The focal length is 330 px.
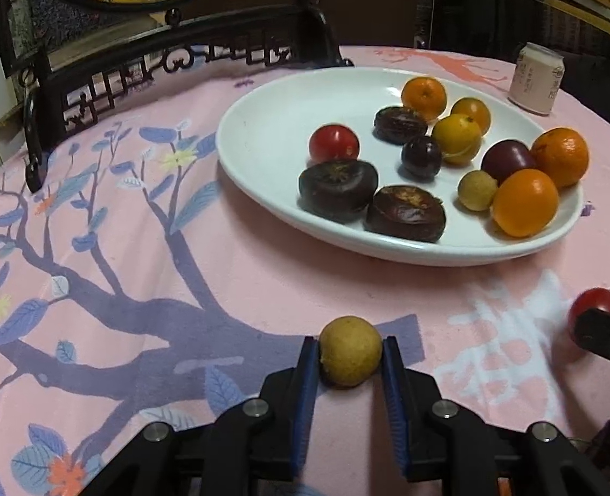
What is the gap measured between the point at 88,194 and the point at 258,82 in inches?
9.50

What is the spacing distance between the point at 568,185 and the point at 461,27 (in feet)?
9.235

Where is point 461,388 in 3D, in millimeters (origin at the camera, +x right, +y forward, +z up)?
(63, 117, -58)

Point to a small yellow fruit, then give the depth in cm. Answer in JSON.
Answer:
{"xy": [351, 359], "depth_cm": 11.3}

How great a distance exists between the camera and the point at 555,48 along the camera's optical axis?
3.916 ft

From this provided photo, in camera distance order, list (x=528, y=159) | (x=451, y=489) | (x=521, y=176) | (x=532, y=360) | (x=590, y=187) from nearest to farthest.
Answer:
(x=451, y=489), (x=532, y=360), (x=521, y=176), (x=528, y=159), (x=590, y=187)

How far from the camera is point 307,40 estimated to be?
0.374m

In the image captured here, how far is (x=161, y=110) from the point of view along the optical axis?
0.321 metres

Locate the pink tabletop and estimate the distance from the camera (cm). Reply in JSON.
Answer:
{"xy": [240, 286], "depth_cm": 15.8}

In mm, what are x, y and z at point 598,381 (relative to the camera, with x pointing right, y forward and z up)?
(143, 105, -66)

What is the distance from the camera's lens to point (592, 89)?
1034 mm

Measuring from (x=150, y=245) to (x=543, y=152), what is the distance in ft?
0.814

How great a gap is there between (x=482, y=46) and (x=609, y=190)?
7.894 ft

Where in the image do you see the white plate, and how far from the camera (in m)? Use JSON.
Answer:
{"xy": [262, 134], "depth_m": 0.237}

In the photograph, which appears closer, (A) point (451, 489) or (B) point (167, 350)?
(A) point (451, 489)

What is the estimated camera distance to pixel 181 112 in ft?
1.026

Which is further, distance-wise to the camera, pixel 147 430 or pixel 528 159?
pixel 528 159

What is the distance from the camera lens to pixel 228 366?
0.426 ft

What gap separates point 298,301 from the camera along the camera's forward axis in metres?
0.152

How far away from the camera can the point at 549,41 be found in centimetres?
121.8
